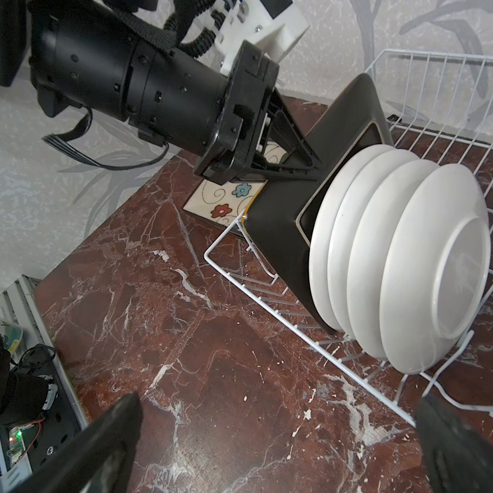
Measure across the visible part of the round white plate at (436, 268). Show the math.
Real span ≈ 19.1 cm
Edge pixels: (407, 373), (464, 166)
Span in the image = √((464 − 407)² + (373 − 166)²) = 215 px
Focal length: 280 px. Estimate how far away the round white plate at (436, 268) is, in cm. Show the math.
Depth = focal length × real span / span in the image = 280 × 19.1 / 215 = 24.9 cm
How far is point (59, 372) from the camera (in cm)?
46.6
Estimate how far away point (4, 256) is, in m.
0.59
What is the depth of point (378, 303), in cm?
23.3
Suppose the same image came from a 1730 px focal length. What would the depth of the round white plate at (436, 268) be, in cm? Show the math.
Depth = focal length × real span / span in the image = 1730 × 19.1 / 215 = 153.7 cm
